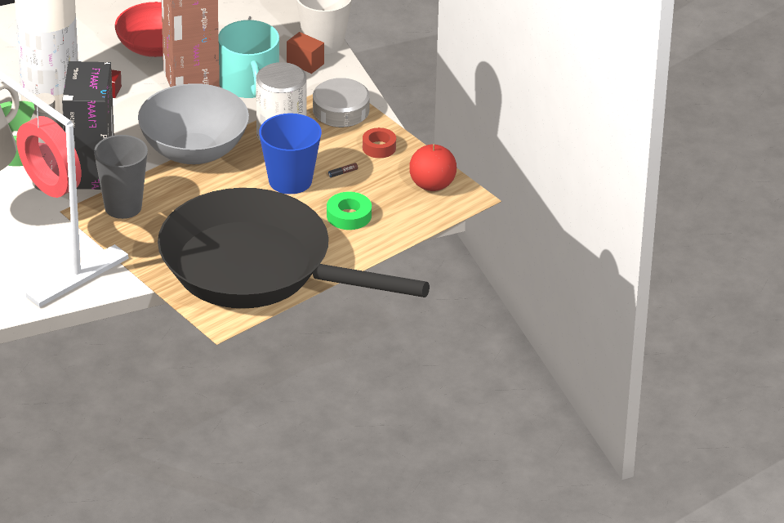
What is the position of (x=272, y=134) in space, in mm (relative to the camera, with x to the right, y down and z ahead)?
(-174, -184, 4837)

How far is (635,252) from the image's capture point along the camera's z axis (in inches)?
196.37

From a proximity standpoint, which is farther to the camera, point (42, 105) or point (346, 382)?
point (346, 382)

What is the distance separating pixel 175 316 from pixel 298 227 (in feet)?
2.784

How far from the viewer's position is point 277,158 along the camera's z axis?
188.33 inches

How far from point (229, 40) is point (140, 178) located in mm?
384

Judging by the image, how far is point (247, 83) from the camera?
499.8 cm

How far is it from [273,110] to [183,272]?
32.3 cm

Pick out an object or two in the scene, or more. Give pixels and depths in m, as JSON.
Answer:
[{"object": "mug", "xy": [246, 55], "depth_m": 4.965}, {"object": "cup", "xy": [290, 151], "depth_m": 4.767}]

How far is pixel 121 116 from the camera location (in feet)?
16.315

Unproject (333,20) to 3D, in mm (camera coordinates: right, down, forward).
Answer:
(-89, -365, 5058)

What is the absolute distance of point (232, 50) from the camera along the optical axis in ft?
16.588

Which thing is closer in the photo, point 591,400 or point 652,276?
point 591,400

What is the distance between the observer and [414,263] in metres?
5.670

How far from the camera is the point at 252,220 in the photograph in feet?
15.661

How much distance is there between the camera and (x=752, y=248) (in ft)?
18.763

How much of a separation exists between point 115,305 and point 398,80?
1539 millimetres
